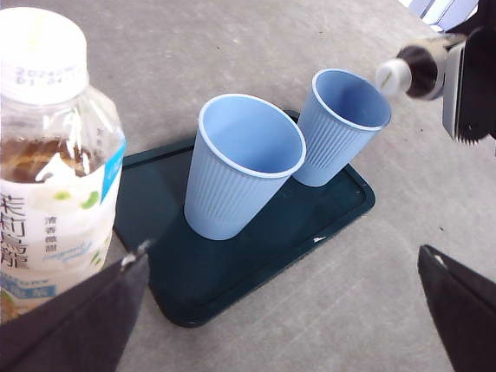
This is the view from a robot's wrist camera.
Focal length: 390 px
[request] Seen from the camera, to align the gripper with the bottle @ (62, 146), should I move the bottle @ (62, 146) right or left?
[reply] right
[request] Which way, left or right, should the robot turn its wrist to bring the bottle @ (62, 146) to the middle of the picture?
[reply] left
